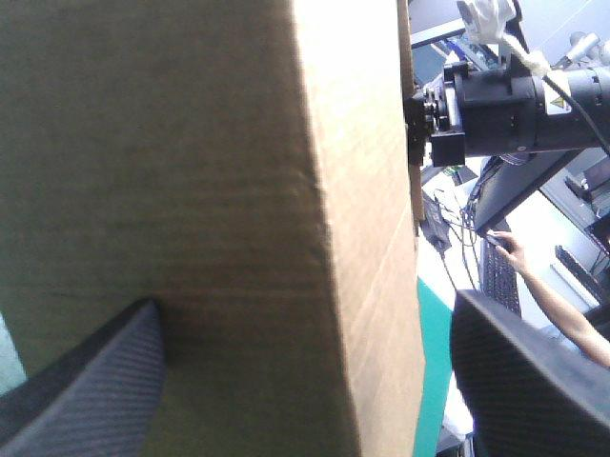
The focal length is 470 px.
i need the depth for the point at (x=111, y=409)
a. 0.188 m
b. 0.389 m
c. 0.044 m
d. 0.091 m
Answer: d
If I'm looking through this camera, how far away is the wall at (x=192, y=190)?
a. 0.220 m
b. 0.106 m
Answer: b
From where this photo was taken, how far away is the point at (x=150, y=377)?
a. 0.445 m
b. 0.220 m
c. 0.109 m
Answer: c
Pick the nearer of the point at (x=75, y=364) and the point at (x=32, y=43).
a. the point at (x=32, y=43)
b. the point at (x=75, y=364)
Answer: b
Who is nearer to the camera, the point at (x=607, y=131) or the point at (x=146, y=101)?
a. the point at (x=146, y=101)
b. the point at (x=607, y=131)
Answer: a
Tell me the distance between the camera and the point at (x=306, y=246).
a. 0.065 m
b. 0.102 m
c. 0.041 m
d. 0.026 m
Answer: b
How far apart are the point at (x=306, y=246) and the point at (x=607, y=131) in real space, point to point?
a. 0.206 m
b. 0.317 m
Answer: b
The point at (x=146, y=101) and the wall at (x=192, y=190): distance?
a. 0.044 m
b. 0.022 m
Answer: b
